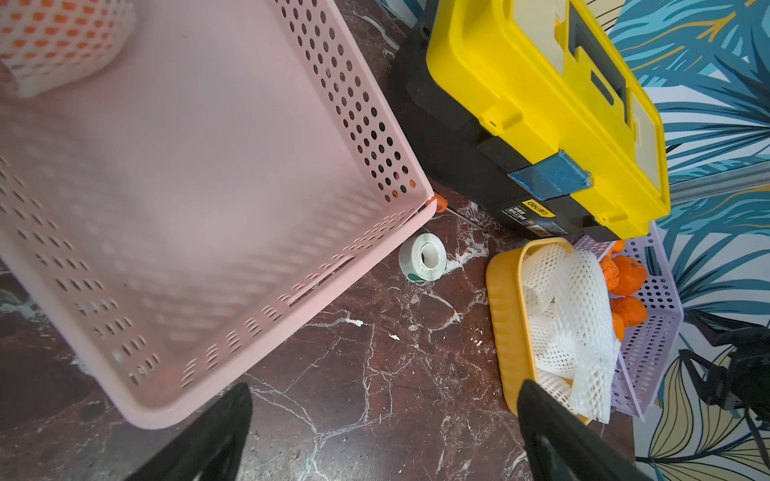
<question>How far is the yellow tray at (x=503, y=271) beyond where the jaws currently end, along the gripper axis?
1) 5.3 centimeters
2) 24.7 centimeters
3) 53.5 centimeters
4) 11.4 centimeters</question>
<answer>2</answer>
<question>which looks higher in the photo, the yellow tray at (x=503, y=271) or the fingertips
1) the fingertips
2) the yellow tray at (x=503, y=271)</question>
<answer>2</answer>
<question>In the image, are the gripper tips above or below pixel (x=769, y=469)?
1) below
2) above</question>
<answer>2</answer>
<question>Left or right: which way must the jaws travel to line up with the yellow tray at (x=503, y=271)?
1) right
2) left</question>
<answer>1</answer>
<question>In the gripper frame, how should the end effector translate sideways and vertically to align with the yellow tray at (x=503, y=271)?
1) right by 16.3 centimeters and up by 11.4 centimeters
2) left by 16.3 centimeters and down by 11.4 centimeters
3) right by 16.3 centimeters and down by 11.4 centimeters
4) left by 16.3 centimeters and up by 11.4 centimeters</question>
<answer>3</answer>
